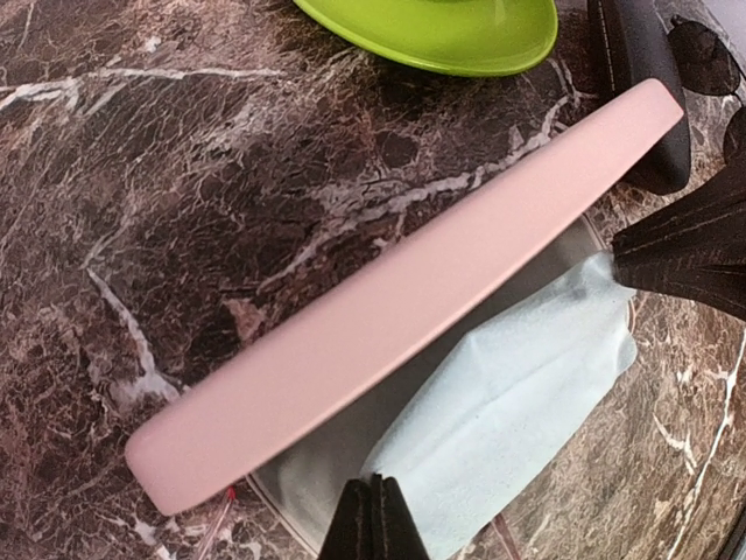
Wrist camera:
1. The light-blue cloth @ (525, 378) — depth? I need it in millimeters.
131 millimeters.
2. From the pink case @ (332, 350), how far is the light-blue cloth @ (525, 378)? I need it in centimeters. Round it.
~10 centimeters
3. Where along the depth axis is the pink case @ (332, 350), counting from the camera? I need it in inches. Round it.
Roughly 2 inches.
